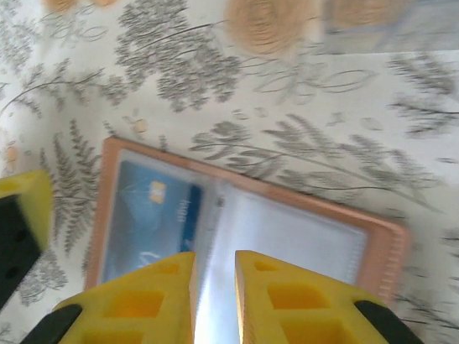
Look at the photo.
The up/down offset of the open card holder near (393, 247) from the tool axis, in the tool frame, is 1 inch down.
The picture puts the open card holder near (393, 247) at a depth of 5 inches.
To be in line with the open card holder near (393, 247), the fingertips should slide 3 inches to the right.
